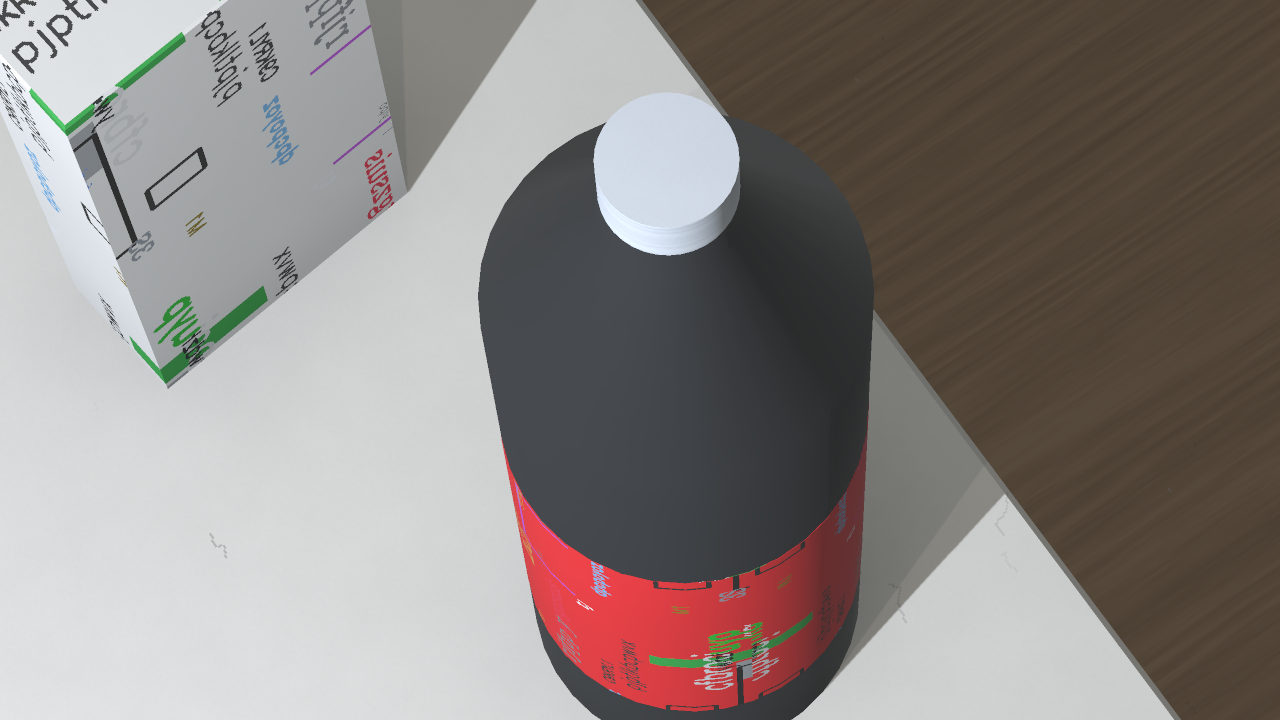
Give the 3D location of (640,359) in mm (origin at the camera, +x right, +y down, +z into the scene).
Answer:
(0, 0, 960)

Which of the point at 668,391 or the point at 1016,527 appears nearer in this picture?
the point at 668,391

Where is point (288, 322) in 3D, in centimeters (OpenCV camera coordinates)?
(-9.7, -1.0, 124.7)

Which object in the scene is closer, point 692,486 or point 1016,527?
point 692,486

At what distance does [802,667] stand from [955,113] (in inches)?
34.77

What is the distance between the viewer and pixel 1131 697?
1203mm

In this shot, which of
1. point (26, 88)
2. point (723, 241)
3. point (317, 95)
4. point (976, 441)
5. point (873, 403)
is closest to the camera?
point (723, 241)

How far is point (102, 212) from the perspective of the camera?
111.7cm

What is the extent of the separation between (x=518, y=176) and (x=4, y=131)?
146mm

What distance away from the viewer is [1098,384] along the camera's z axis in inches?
77.72

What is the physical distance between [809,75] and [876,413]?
808 millimetres

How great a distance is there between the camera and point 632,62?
1270 millimetres

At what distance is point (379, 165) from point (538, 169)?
22.8 cm

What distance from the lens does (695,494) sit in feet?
3.259

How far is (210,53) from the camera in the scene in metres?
1.091

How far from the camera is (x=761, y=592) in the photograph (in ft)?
3.534

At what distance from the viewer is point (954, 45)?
203.0 centimetres

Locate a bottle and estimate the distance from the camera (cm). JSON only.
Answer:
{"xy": [684, 411], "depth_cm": 96.9}
